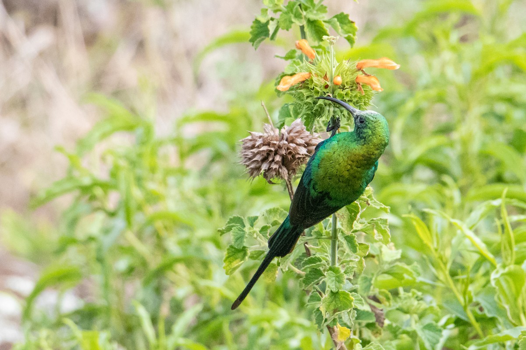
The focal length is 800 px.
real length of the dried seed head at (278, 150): 46 millimetres
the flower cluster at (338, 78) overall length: 64 millimetres
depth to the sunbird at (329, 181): 430 millimetres
